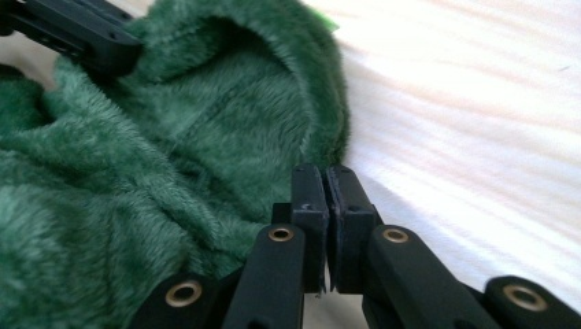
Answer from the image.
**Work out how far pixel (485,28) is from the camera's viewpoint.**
about 0.141 m

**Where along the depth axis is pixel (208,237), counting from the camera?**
about 0.088 m

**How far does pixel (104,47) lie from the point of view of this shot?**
about 0.107 m

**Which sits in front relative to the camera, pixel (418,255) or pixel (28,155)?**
pixel (418,255)

